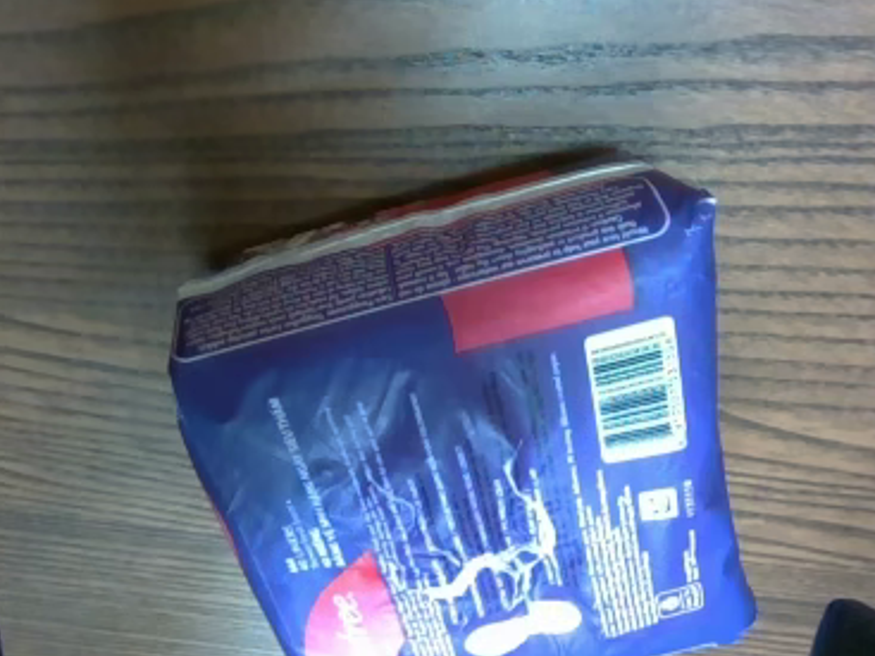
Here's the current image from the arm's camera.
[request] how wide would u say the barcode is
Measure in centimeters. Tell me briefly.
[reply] Probably around 1.9 cm.
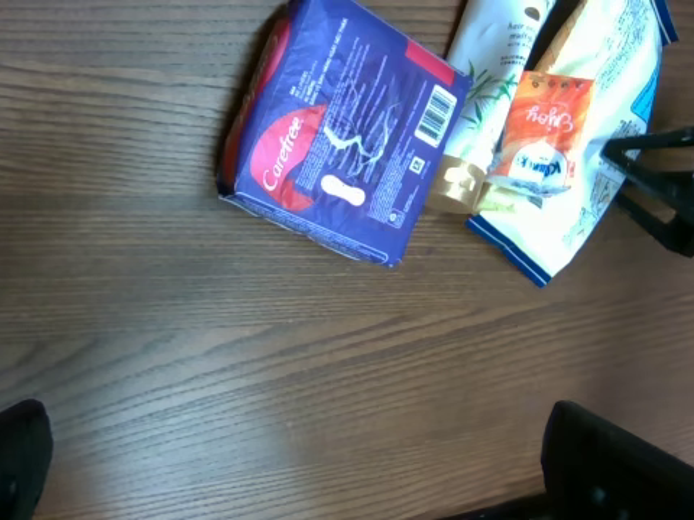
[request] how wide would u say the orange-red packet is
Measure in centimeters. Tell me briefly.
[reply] Probably around 5.1 cm.
